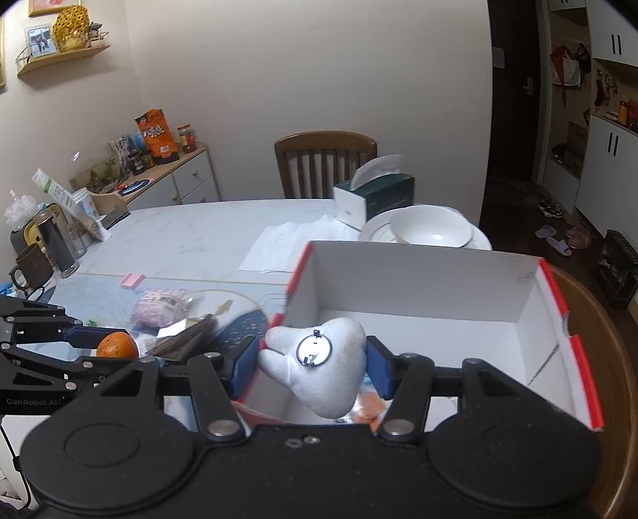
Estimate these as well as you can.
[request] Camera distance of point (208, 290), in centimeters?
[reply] About 45.9 cm.
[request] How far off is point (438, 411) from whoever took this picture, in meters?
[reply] It's roughly 0.258 m from the lens.
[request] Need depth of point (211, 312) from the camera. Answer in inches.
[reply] Point (211, 312) sits about 16.5 in away.
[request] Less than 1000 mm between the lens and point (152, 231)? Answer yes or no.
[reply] Yes.
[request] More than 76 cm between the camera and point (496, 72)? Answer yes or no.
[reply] Yes.
